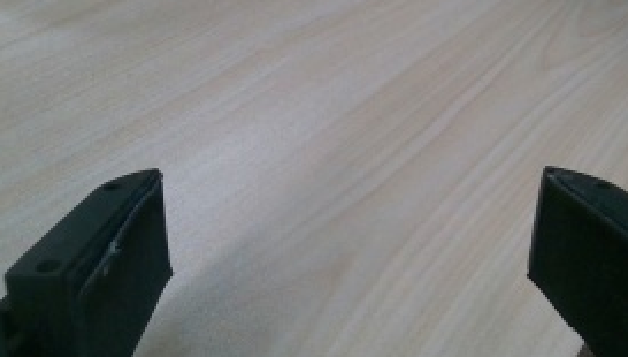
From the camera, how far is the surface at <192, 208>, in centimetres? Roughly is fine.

About 15 centimetres from the camera.

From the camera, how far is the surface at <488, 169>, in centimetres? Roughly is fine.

About 19 centimetres from the camera.

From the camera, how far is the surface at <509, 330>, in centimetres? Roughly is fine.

About 16 centimetres from the camera.

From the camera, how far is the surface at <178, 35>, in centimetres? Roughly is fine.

About 17 centimetres from the camera.

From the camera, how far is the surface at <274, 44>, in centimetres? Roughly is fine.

About 18 centimetres from the camera.

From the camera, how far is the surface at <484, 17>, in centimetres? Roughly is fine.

About 23 centimetres from the camera.

